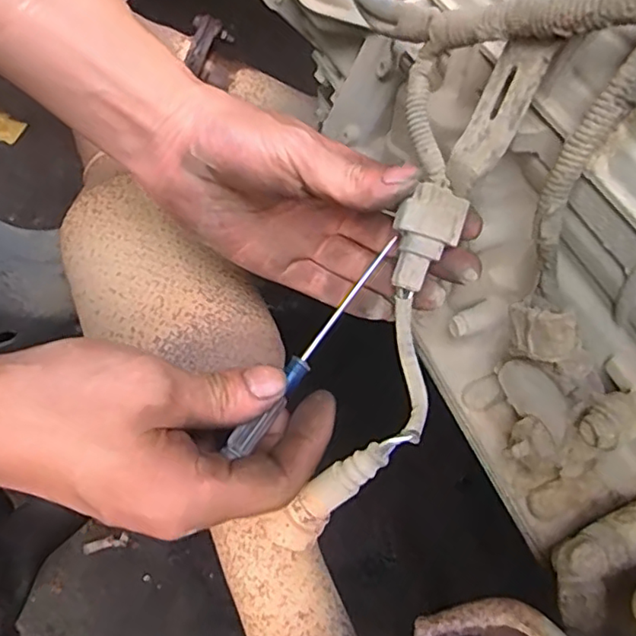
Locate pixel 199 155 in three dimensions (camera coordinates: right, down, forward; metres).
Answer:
(-0.055, -0.076, 0.279)

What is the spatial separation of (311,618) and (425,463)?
0.522 meters

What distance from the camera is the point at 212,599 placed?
71.1cm

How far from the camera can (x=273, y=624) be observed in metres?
0.276

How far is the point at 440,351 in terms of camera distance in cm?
35.5

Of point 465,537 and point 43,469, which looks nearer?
point 43,469

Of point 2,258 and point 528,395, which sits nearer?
point 528,395

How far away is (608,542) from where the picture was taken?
0.832ft

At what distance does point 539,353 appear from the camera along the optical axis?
10.95 inches

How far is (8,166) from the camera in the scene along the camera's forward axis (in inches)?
44.28

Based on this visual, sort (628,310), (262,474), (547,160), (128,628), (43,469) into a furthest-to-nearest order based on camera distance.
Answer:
(128,628) → (547,160) → (628,310) → (262,474) → (43,469)

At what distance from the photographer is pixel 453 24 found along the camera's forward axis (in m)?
0.262

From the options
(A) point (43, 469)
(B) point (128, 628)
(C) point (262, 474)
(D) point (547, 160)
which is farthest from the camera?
(B) point (128, 628)

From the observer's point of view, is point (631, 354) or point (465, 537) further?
point (465, 537)

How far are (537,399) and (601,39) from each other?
0.541 ft

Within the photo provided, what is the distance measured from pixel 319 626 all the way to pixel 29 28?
0.296m

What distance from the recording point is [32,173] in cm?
113.2

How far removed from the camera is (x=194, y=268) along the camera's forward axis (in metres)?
0.349

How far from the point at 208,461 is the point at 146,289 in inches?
5.74

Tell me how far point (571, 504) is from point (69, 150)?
1.127m

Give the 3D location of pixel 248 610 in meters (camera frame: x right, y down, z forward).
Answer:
(-0.033, 0.140, 0.285)

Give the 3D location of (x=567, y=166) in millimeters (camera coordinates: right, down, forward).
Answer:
(104, -63, 248)

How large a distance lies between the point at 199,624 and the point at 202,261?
52.0cm
